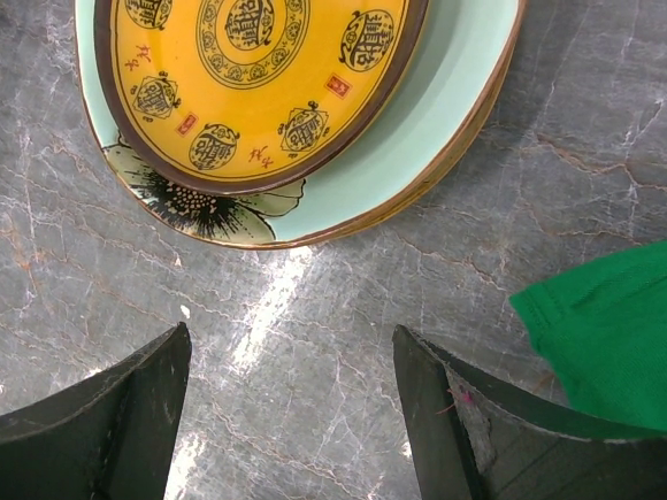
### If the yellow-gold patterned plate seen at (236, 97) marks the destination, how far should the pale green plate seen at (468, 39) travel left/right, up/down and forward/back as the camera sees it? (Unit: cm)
left: 8.3cm, then down: 0.1cm, then forward: 4.6cm

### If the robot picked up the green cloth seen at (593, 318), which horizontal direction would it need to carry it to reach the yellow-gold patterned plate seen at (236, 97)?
left

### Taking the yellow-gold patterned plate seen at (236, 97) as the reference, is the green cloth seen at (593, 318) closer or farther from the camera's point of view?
closer

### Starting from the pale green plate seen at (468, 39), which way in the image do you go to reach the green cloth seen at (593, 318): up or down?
down

